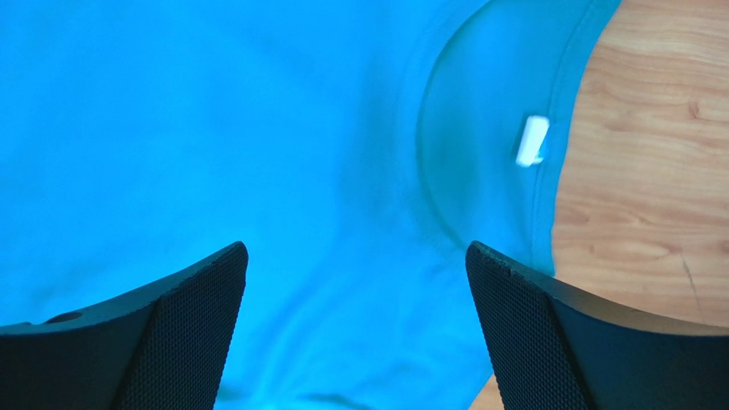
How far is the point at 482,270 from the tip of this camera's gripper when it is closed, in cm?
4.8

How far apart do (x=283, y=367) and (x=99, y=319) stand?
0.678ft

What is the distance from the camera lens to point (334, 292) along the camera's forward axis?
0.241 meters

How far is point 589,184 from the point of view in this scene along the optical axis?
211 millimetres

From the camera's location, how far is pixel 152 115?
22.6 centimetres

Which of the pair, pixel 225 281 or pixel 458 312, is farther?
pixel 458 312

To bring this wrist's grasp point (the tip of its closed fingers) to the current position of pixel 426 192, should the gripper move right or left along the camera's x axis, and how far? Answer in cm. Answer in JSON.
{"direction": "right", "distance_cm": 4.1}

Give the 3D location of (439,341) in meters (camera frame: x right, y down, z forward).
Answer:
(0.052, 0.091, 0.241)

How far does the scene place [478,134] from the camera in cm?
21.0

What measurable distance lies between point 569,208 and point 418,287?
0.101m

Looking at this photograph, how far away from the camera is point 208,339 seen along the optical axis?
0.363ft

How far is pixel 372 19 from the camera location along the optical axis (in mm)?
201

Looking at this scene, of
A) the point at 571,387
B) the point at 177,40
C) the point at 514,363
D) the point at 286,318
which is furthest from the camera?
the point at 286,318

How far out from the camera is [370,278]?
0.775 feet

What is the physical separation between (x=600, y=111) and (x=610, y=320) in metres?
0.173

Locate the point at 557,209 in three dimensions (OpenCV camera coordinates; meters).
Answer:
(0.117, 0.003, 0.216)

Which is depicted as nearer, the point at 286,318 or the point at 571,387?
the point at 571,387

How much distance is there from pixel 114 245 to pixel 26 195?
69 mm

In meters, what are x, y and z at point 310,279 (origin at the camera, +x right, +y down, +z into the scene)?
(-0.032, 0.050, 0.241)

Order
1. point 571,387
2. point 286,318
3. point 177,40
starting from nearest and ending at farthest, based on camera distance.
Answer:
point 571,387, point 177,40, point 286,318

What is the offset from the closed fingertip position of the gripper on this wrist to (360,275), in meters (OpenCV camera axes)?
(0.001, 0.029, 0.087)

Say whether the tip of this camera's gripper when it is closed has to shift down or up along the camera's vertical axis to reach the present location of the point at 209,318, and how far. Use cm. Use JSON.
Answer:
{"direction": "down", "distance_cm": 1.8}

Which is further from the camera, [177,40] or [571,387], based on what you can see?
[177,40]

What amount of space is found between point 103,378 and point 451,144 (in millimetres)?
189

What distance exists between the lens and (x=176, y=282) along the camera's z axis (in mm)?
99

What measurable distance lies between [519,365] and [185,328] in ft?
0.299

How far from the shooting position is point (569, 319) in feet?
0.251
